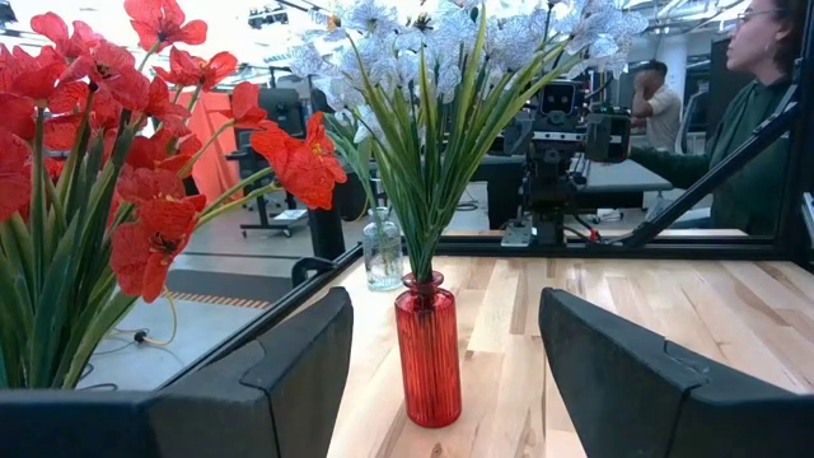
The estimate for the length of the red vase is 132 mm.
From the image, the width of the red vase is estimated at 50 mm.
